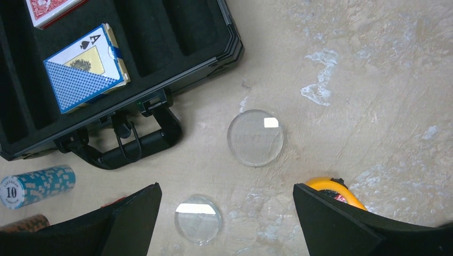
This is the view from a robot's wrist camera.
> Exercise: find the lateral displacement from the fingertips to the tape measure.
10.3 cm to the right.
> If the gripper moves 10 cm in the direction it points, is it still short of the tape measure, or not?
No.
